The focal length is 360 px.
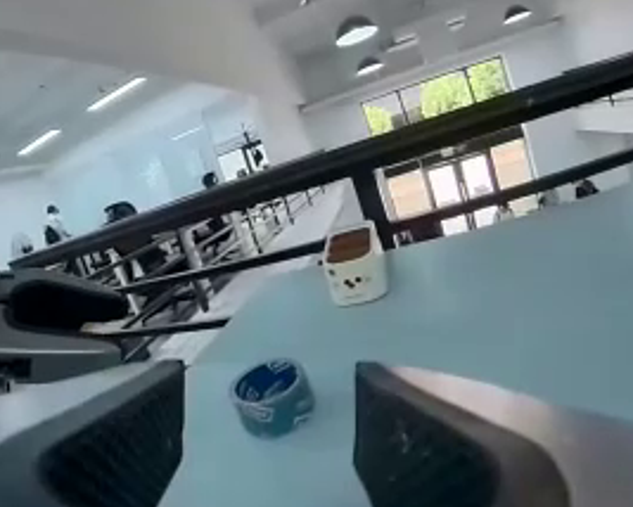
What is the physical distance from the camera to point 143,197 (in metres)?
5.127

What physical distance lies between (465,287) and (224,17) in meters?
4.552

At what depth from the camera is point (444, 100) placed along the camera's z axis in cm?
613.8

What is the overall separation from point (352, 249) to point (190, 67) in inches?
126.58

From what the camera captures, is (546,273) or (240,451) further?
(546,273)

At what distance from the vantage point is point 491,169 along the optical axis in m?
7.935

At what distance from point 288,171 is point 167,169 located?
188.64 inches

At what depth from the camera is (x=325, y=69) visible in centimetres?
617.6

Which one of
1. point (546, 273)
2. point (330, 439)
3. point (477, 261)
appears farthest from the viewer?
point (477, 261)

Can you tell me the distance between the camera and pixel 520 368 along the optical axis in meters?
0.391

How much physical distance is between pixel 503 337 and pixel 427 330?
0.107 metres

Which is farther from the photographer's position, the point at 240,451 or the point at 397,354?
the point at 397,354

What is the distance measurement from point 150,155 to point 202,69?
2328 mm

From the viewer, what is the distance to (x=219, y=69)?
3547 millimetres

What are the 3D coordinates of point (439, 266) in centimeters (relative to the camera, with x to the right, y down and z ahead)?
(23.9, 2.9, 70.1)

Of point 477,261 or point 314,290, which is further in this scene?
point 314,290

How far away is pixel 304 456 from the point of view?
1.200 feet

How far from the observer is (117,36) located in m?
2.069

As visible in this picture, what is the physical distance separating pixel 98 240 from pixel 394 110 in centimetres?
616.1

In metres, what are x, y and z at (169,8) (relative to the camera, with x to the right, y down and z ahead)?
(-1.354, -2.310, 2.686)

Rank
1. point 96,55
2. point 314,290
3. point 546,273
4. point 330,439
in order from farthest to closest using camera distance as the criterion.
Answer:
point 96,55 → point 314,290 → point 546,273 → point 330,439

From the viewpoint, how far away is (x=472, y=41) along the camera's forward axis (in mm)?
5754

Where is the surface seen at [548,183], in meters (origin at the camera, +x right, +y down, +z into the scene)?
(0.602, -0.156, 0.854)
